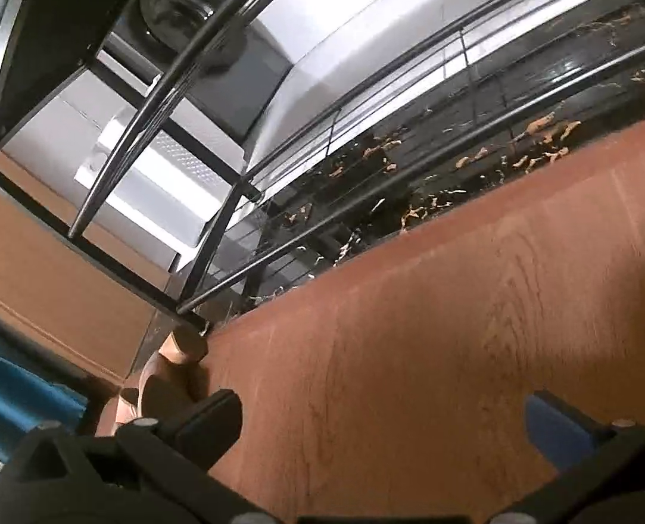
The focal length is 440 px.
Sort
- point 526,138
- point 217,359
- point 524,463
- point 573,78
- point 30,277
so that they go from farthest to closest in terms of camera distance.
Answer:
point 30,277 → point 217,359 → point 526,138 → point 573,78 → point 524,463

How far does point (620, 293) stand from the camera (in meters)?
0.207

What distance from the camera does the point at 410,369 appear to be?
301 mm

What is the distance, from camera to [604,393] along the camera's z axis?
0.184 metres

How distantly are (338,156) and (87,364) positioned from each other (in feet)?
2.164

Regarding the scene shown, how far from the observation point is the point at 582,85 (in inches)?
10.10

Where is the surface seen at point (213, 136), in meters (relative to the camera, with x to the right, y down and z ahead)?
(-0.282, -0.319, 1.080)

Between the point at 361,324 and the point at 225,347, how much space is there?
9.81 inches

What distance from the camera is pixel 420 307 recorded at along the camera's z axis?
330mm

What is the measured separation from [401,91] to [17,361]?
0.915 meters

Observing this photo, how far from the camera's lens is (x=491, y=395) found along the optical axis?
238 millimetres

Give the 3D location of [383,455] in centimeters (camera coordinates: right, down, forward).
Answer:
(3.8, 12.8, 27.3)

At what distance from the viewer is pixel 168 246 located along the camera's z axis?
3.362 feet

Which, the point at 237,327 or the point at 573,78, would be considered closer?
the point at 573,78

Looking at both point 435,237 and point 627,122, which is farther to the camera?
point 435,237

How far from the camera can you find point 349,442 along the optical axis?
0.999 ft

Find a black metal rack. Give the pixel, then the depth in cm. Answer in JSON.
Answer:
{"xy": [441, 80], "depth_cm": 55.9}

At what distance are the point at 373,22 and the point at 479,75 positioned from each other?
826mm
